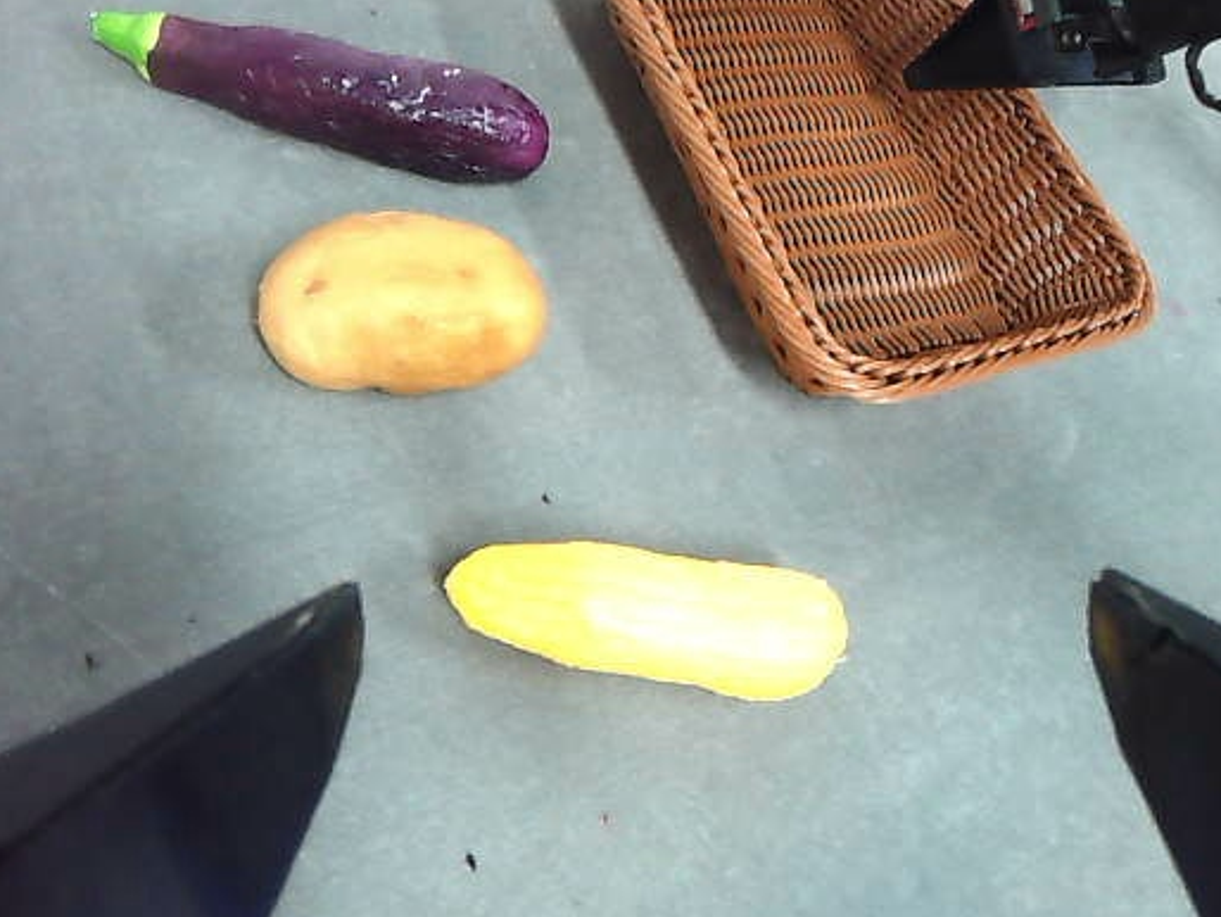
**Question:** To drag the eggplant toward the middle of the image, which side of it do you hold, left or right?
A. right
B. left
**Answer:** A.

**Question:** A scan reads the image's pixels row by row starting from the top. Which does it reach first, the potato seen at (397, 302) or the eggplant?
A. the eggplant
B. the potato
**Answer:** A.

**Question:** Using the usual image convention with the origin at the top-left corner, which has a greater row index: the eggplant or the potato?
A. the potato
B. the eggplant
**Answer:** A.

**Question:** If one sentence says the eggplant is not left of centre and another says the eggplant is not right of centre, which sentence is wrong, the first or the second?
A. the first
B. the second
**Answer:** A.

